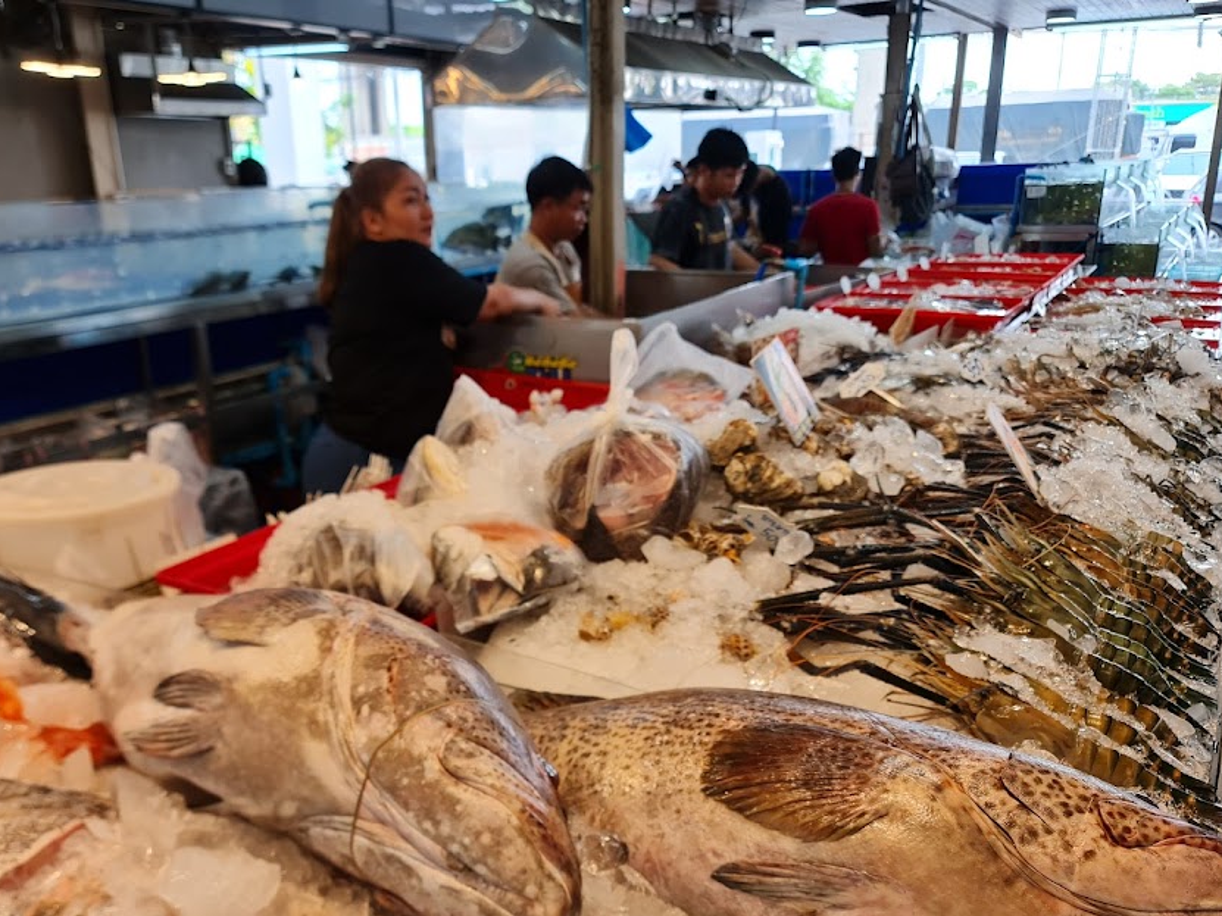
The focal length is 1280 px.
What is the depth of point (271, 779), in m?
1.286
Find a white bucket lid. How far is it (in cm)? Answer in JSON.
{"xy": [66, 493], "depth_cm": 181.0}
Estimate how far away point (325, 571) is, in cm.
168.7
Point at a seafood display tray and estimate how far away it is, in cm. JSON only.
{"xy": [921, 315], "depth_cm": 352.9}
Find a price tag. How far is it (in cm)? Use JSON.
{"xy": [785, 390], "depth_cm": 230.9}
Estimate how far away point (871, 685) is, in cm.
159.7
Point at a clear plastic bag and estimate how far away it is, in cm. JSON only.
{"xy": [625, 471], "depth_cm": 194.1}
